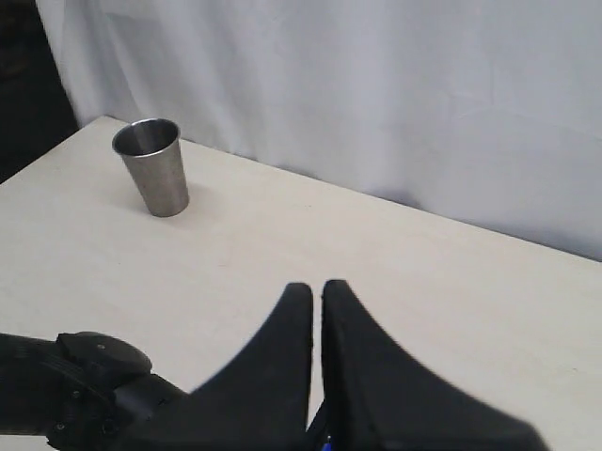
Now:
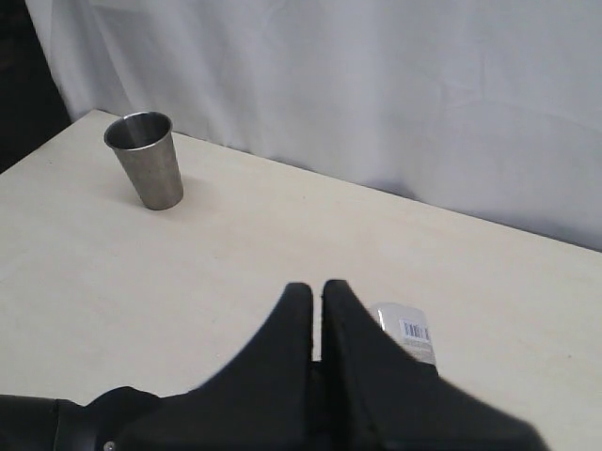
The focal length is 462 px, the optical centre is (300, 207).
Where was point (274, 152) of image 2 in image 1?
[280, 160]
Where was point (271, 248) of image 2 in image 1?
[275, 256]
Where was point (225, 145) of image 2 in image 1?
[231, 152]
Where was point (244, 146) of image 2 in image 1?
[250, 153]
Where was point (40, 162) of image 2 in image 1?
[48, 166]
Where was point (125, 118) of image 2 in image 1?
[133, 125]
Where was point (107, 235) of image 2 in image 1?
[113, 240]
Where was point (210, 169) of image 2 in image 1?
[216, 176]
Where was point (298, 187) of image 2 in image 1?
[303, 195]
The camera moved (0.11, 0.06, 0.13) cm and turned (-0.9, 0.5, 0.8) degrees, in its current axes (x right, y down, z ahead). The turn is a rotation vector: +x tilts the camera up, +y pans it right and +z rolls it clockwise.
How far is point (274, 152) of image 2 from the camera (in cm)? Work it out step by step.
Match in image 1: (280, 160)
Lens distortion: small
Without the rotation = (280, 160) rotated by (0.9, -0.5, -0.8) degrees = (275, 153)
Shift in x = 275 − 274 = 1 px, too small to triangulate
Estimated depth ≈ 76.4 cm
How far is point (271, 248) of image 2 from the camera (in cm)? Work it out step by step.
Match in image 1: (275, 256)
Lens distortion: small
Without the rotation = (275, 256) rotated by (0.9, -0.5, -0.8) degrees = (272, 249)
Shift in x = 272 − 271 = 1 px, too small to triangulate
Estimated depth ≈ 63.0 cm
